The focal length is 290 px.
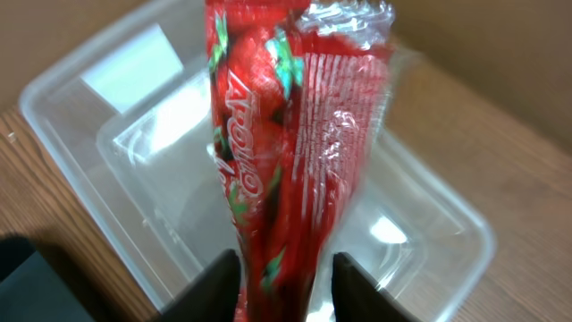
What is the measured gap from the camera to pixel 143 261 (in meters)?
0.286

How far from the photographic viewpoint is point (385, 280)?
275mm

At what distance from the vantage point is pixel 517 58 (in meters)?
0.274

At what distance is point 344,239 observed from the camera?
288 mm

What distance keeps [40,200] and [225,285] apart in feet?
1.113

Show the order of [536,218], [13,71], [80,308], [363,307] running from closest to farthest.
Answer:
[363,307] < [80,308] < [536,218] < [13,71]

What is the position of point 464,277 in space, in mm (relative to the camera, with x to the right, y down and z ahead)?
(170, 111, 275)

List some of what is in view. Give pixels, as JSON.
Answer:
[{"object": "red wrapper", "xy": [286, 134]}, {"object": "clear tub", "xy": [420, 233]}]

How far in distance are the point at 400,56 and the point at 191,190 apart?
29.3 cm

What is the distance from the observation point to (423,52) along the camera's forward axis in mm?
346

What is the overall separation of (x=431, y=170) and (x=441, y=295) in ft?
0.405

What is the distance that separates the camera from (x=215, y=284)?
0.068 metres

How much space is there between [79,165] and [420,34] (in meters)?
0.411

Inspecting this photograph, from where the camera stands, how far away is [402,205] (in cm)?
29.8

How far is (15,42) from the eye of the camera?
1.014 feet

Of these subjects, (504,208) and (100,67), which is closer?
(100,67)

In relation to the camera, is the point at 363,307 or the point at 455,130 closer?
the point at 363,307

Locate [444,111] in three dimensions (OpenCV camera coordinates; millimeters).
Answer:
(181, -58, 332)
